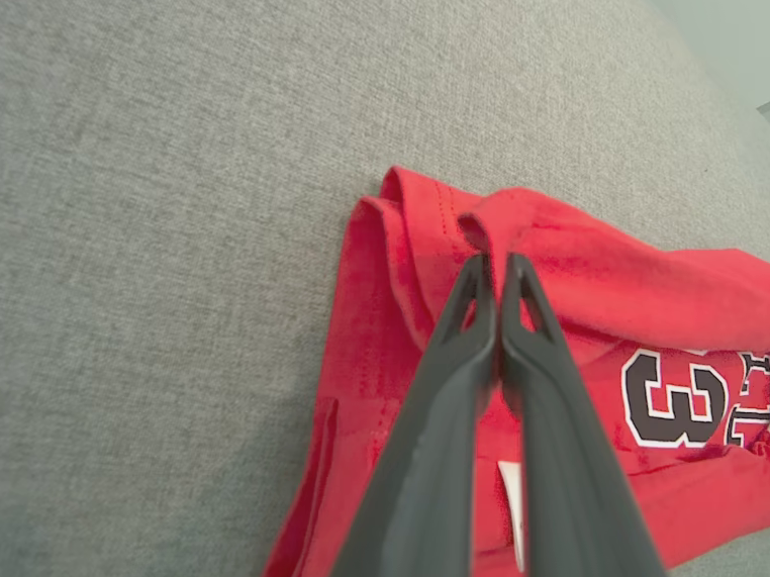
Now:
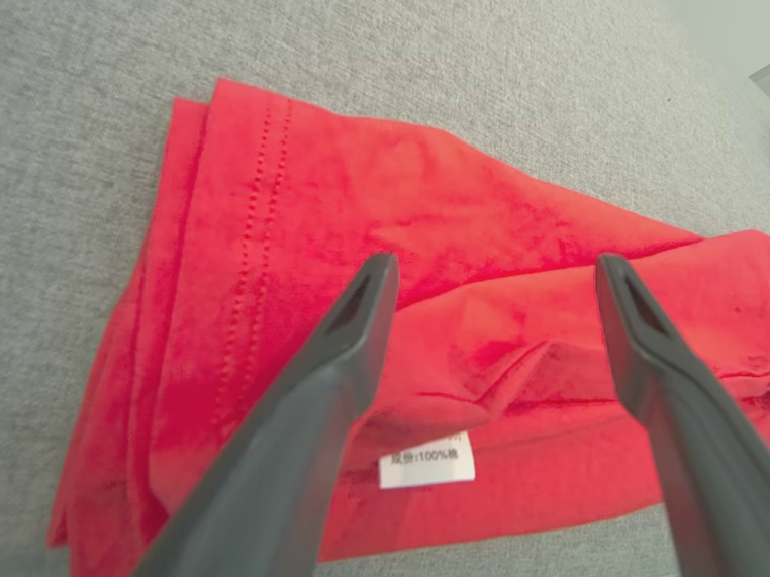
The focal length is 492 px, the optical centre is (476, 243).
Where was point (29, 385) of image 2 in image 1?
[233, 496]
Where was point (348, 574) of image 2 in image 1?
out of view
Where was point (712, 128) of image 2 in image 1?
[741, 192]
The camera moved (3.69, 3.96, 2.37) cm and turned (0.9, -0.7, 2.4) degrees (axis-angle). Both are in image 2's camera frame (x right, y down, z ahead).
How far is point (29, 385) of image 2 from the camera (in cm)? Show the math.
Same point in image 1: (233, 496)
Lens distortion: too large to triangulate
Estimated depth ≈ 10.1 cm
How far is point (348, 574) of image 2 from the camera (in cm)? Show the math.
Same point in image 1: out of view, so can't triangulate
Estimated depth ≈ 14.0 cm
